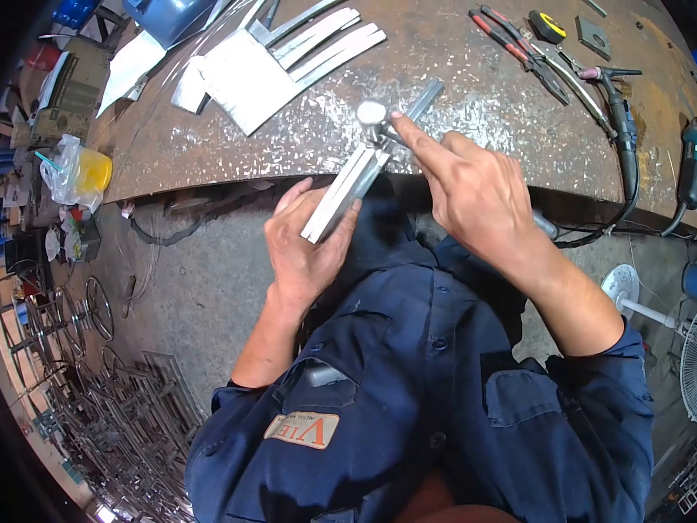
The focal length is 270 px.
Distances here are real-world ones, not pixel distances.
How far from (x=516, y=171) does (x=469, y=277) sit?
0.31 metres

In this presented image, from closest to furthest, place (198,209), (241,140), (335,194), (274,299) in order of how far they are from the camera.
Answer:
(335,194), (274,299), (241,140), (198,209)

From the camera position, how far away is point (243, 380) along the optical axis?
33.5 centimetres

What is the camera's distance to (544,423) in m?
0.15

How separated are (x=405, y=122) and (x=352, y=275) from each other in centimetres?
35.0

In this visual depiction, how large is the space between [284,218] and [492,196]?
0.600 ft

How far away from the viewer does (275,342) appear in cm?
30.8

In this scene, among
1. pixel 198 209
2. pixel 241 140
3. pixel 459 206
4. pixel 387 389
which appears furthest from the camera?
pixel 198 209

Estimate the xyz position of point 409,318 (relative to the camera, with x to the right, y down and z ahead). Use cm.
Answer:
(7.1, 6.7, 30.6)

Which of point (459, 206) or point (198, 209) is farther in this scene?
point (198, 209)

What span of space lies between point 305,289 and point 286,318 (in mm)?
48

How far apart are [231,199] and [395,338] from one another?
1022 mm

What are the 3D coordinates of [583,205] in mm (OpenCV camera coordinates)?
(994, -244, 798)

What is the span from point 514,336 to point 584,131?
42.7 cm

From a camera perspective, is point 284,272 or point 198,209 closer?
point 284,272

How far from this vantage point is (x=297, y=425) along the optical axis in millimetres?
218

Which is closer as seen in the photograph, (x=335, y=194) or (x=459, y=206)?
(x=459, y=206)

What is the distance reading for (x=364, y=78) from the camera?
29.7 centimetres

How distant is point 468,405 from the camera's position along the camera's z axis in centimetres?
17.4

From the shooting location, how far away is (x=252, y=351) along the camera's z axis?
33.1cm

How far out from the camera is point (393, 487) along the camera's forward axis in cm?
12.7

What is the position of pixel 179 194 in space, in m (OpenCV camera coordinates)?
(-0.512, -0.196, 0.668)

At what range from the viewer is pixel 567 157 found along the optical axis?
0.26 metres
